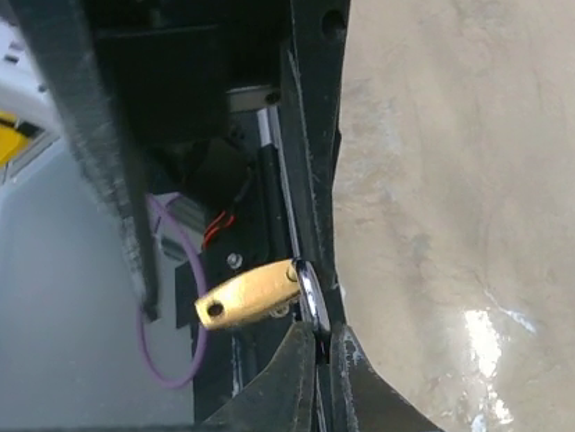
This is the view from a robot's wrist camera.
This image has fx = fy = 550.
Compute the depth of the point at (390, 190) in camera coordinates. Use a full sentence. The point at (390, 190) has a depth from the camera of 42.0 cm.
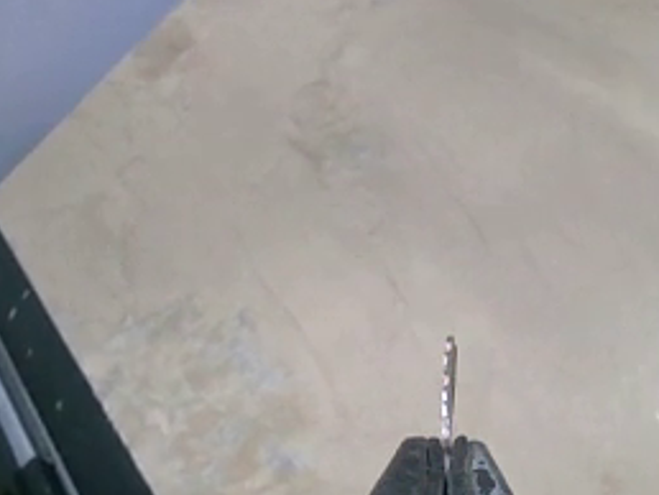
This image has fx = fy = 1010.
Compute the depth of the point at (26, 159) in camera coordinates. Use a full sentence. The point at (26, 159) has a depth from the camera of 67.6 cm.
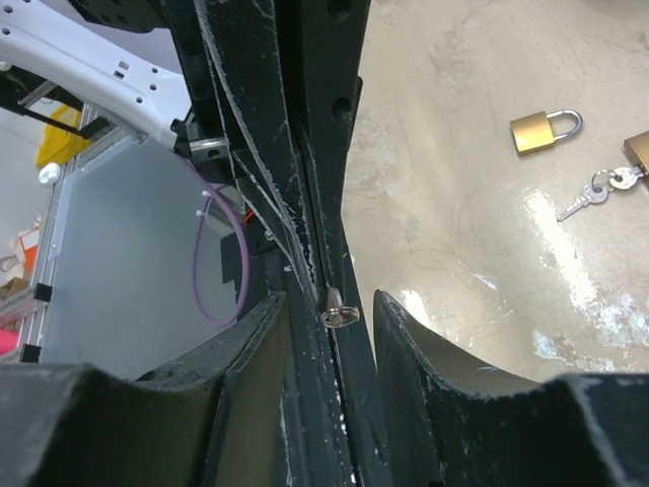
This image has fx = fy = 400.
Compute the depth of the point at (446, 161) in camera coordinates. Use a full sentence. The point at (446, 161) has a depth from the camera of 41.3 cm.
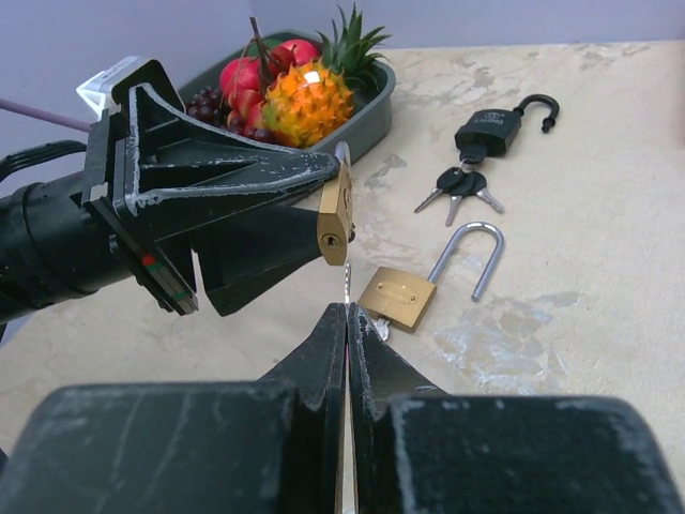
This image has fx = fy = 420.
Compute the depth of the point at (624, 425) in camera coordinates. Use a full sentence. The point at (624, 425) has a depth from the camera of 3.2 cm.
